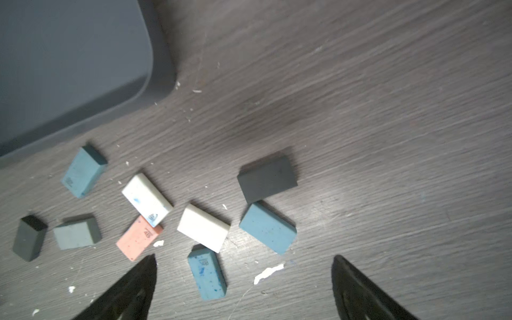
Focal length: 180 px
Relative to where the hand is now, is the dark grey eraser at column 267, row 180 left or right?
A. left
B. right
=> B
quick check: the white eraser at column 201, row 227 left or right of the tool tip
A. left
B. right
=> A
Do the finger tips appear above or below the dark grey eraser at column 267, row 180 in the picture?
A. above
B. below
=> B
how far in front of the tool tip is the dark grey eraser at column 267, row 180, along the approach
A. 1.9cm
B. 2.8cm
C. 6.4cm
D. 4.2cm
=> C
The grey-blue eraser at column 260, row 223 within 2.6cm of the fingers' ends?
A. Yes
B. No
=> B
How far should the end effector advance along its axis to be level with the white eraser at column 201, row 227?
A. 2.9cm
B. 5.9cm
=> B
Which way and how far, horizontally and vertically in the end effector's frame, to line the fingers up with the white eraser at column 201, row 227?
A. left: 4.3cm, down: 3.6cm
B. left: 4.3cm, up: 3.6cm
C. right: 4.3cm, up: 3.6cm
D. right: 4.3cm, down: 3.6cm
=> A
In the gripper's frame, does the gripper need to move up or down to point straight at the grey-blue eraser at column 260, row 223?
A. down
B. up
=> A
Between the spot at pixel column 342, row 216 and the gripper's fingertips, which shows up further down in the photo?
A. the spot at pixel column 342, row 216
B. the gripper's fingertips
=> B
